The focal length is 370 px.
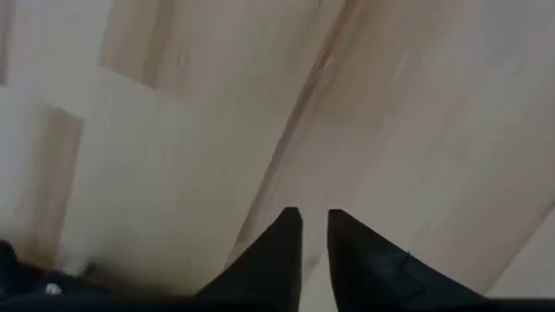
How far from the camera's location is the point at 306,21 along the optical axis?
159 mm

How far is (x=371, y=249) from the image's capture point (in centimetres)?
7.7

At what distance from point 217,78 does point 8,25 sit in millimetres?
98

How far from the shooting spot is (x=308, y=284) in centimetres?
20.3

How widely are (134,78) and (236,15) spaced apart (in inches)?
2.22

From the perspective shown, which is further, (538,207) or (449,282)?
(538,207)

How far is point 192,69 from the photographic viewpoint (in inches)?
6.71

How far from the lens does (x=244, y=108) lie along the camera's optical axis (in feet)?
0.57

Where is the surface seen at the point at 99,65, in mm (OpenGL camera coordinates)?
(-82, 42, -174)

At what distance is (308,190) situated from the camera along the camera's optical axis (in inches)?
7.29

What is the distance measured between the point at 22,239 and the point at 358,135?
195mm

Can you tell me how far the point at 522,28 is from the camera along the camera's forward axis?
0.15 m

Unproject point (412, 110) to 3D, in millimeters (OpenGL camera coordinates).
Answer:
(62, 21, -168)

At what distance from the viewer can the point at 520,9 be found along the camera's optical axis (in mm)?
150

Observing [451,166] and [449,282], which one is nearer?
[449,282]

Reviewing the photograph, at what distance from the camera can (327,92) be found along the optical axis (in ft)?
0.55

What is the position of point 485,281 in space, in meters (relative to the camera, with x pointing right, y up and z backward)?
(0.113, -0.068, -0.194)

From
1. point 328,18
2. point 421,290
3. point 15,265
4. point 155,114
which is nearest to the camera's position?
point 421,290

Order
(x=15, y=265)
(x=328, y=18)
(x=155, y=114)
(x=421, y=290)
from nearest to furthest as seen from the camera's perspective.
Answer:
1. (x=421, y=290)
2. (x=328, y=18)
3. (x=155, y=114)
4. (x=15, y=265)

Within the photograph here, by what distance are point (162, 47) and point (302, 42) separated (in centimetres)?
6.3

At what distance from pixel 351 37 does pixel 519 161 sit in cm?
9.9

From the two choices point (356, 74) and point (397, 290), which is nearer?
point (397, 290)
